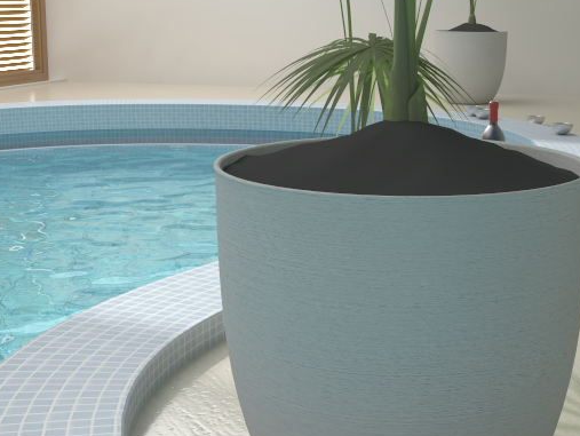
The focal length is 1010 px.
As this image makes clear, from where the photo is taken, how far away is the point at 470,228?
147 cm

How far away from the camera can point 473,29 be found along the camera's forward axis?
876cm

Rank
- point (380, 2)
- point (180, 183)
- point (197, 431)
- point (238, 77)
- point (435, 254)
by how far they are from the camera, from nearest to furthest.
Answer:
1. point (435, 254)
2. point (197, 431)
3. point (180, 183)
4. point (380, 2)
5. point (238, 77)

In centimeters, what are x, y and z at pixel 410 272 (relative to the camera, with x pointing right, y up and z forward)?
(18, -8, 148)

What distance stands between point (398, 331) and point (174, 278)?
1.72m

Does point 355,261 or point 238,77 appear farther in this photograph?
point 238,77

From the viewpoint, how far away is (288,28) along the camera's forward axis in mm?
10419

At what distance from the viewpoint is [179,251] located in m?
4.86

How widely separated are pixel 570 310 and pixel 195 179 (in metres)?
5.26

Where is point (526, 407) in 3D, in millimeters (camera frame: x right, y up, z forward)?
(377, -302, 1606)

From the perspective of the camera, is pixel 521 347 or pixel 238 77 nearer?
pixel 521 347

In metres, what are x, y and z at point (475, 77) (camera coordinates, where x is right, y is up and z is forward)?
(1.62, 1.23, 8.72)

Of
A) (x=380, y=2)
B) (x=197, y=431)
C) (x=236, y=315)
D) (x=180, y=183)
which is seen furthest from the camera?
(x=380, y=2)

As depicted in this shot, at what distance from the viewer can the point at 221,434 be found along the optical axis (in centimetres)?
223

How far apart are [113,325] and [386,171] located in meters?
1.28

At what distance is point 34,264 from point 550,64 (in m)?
6.40

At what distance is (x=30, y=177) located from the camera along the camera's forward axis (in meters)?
6.85

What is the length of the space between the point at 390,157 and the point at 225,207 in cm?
28

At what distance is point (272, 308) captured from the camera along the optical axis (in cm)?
159

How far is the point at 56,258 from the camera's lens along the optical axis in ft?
15.7

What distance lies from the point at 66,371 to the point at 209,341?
483 millimetres

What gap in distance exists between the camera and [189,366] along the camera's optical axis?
8.64 feet

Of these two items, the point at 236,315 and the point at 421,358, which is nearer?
the point at 421,358
